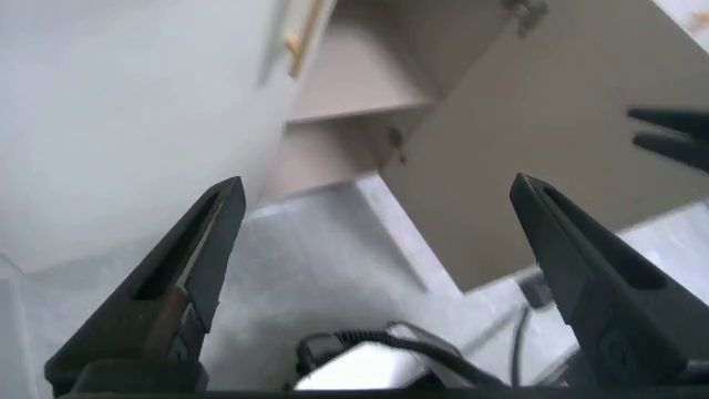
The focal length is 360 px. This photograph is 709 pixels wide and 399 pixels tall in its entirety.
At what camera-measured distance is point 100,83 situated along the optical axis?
0.34 meters

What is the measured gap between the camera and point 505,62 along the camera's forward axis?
652 millimetres

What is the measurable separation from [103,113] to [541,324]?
1233mm

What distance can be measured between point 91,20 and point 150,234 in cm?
51.1

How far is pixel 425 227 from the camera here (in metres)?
0.96

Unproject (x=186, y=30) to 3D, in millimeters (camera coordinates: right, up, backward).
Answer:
(-157, 162, -334)

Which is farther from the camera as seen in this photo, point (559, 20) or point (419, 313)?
point (419, 313)

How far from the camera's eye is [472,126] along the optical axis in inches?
29.54

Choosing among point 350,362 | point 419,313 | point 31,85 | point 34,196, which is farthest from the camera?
point 419,313

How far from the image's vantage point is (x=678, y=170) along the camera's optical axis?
20.35 inches

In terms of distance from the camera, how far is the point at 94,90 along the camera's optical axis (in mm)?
343

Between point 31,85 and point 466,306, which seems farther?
point 466,306

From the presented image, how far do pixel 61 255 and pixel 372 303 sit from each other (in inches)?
26.45

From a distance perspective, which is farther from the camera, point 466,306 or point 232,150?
point 466,306

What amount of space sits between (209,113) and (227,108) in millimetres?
24

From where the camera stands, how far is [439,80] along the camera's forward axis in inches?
31.07

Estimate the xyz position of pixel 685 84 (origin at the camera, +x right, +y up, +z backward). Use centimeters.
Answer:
(44.5, 16.1, -48.1)

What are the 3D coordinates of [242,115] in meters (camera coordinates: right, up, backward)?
(-0.157, 0.124, -0.505)

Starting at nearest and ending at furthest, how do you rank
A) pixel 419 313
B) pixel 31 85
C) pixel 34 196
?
pixel 31 85, pixel 34 196, pixel 419 313

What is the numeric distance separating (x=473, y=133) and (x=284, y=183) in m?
0.44

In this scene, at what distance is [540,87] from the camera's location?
0.62 meters

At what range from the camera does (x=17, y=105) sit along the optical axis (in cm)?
31.6

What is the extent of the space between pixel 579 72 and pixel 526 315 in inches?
31.71
